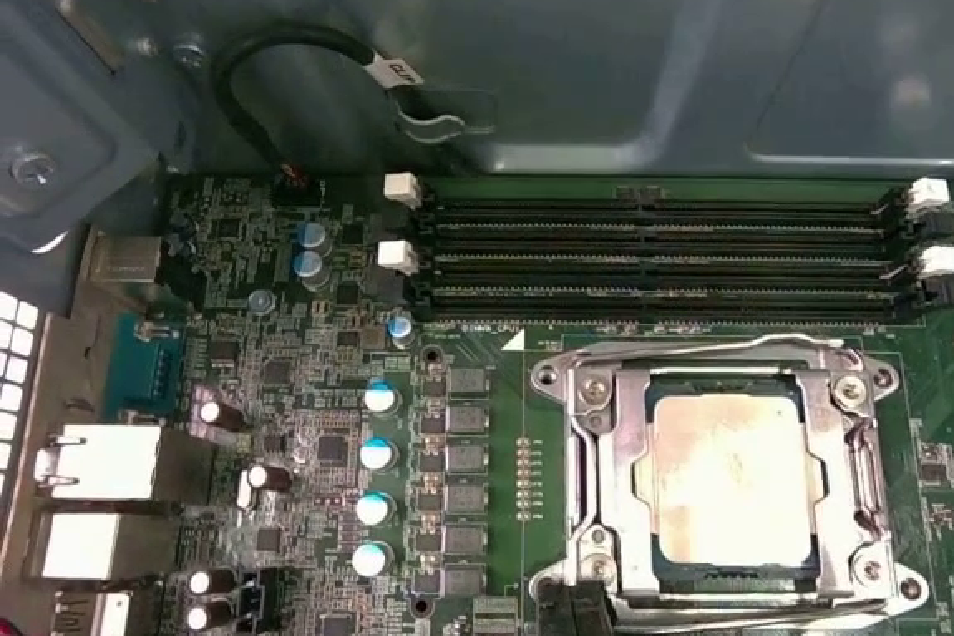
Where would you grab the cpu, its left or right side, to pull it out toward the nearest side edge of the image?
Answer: right
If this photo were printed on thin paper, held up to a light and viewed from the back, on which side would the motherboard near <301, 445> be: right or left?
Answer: right
